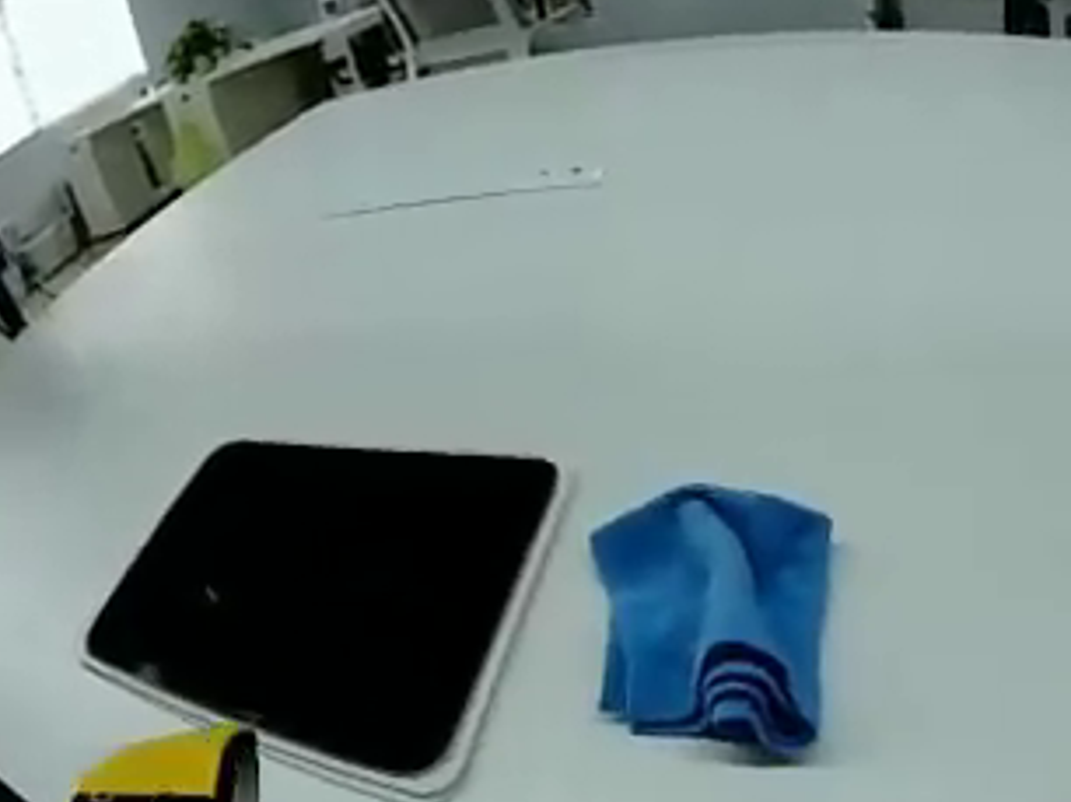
the folded blue cleaning cloth compared to the white table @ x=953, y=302, nearer:
The folded blue cleaning cloth
the folded blue cleaning cloth breadth:
7.6 centimeters
point-to-point distance the folded blue cleaning cloth @ x=719, y=621–the white table:
25.5 centimeters
